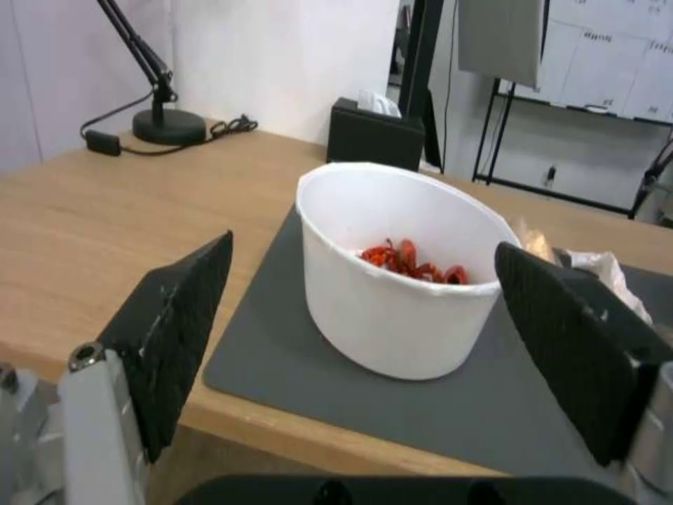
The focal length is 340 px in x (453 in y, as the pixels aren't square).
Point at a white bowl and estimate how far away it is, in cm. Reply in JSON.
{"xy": [403, 327], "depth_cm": 28.6}
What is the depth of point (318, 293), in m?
0.33
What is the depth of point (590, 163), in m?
2.74
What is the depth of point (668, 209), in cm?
172.5
